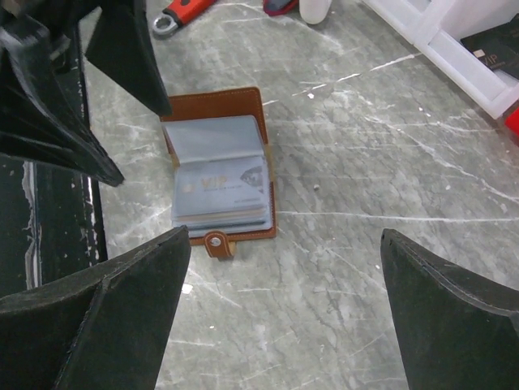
How far in front of the tool tip does the white bin at x=451, y=19 sit along the gripper's pointing direction, ignoring sideways offset, in millimetres? Roughly is fine.
292 mm ahead.

lateral offset of the brown leather cover at x=236, y=101 from the gripper fingers, in millimetres? Roughly is fine.
About 52 mm to the left.

teleop check: sideways distance from claw to the white bin at x=451, y=19, in millimetres? Roughly is fine.
Probably 166 mm to the right.

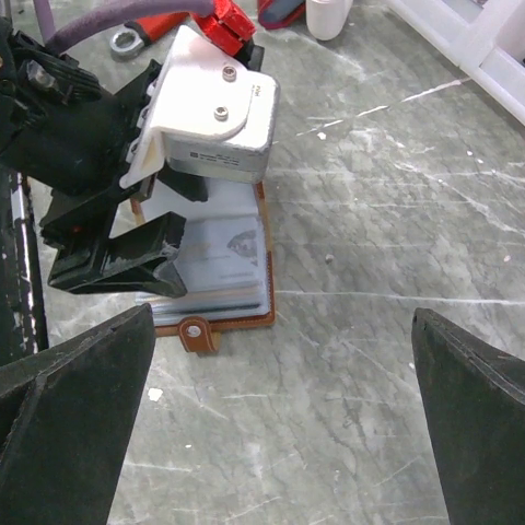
How far in front of the tool tip does the brown leather at x=201, y=339 sit along the gripper's pointing direction, ignoring sideways offset, in millimetres? Roughly is fine.
86 mm ahead.

lateral offset of the brown leather at x=201, y=339 from the gripper fingers, in millimetres? Roughly is fine.
About 61 mm to the left.

teleop check: sideways distance from claw to the white bin at x=491, y=35, in millimetres? Roughly is fine.
Probably 152 mm to the right.

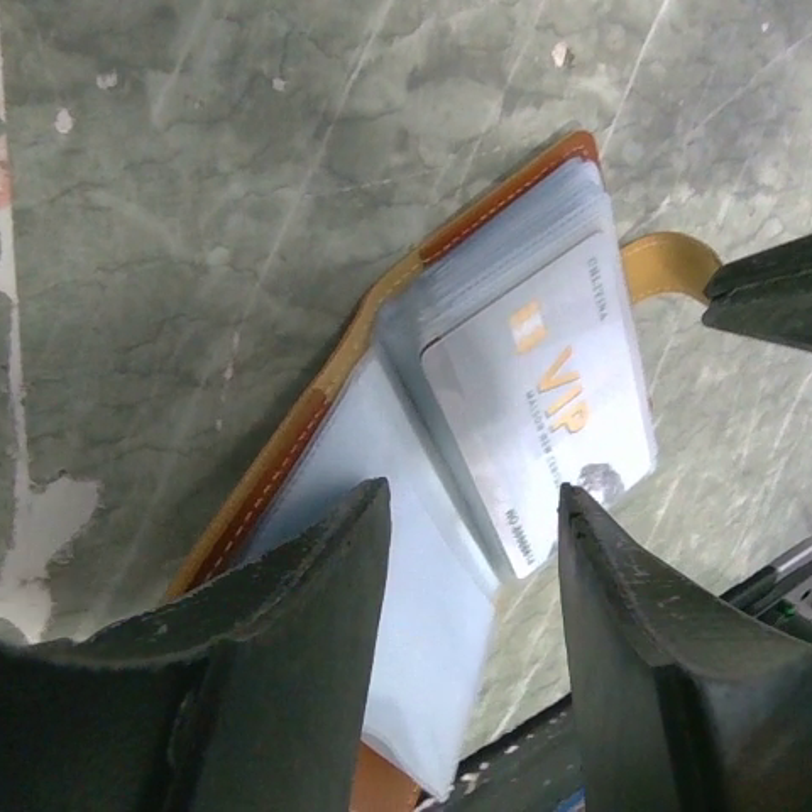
How far in front of the tool tip does the brown leather at x=670, y=263 sit along the gripper's pointing direction, ignoring sideways offset, in millimetres? Roughly is fine.
90 mm ahead.

lateral offset of the brown leather at x=670, y=263 from the gripper fingers, in millimetres? Roughly is fine.
About 55 mm to the right.

